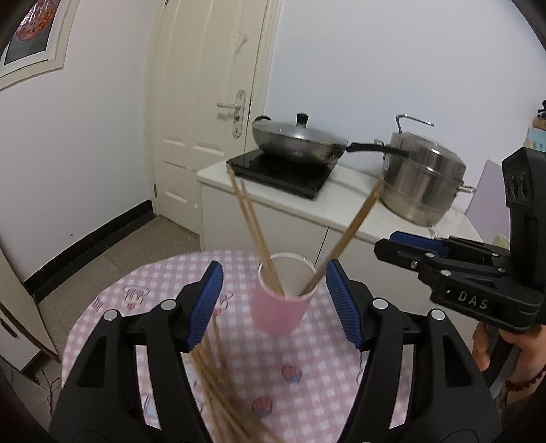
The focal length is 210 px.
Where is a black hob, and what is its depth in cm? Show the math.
Location: (283, 170)
Endpoints: (227, 161), (323, 184)
Apparent size = sqrt((323 - 227)^2 + (184 - 161)^2) = 99 px
Real size: about 27.6 cm
Depth = focal length * real size / apparent size = 210 * 27.6 / 99 = 58.5 cm
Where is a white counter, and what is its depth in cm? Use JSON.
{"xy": [345, 207], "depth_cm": 54.9}
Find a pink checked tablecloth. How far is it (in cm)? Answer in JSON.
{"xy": [307, 382], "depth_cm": 22.1}
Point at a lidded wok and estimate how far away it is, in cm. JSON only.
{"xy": [300, 142], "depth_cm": 54.0}
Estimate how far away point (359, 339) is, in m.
0.06
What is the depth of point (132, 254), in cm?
120.0
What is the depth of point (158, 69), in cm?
103.8
